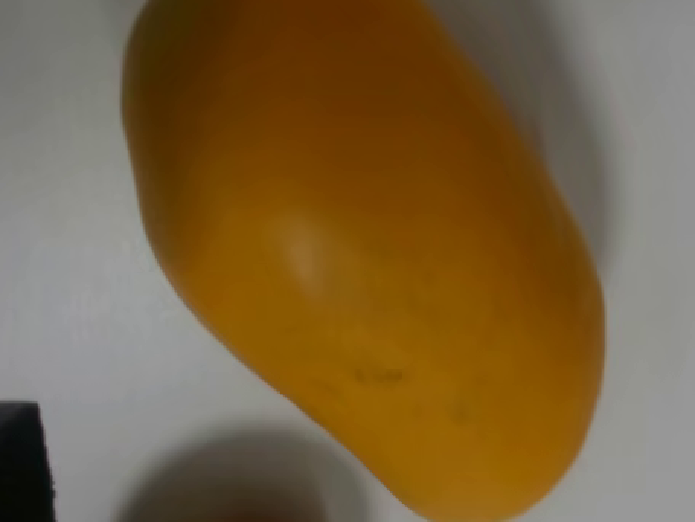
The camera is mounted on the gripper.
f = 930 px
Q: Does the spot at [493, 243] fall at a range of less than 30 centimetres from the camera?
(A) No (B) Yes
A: (B)
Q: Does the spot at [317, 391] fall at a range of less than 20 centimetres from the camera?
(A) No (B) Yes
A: (B)
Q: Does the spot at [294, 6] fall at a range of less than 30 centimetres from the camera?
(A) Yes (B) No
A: (A)
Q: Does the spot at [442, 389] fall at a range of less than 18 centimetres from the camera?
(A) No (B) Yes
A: (B)
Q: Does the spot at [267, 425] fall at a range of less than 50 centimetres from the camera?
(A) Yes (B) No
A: (A)
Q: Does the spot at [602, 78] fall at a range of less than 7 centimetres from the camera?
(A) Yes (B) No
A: (B)
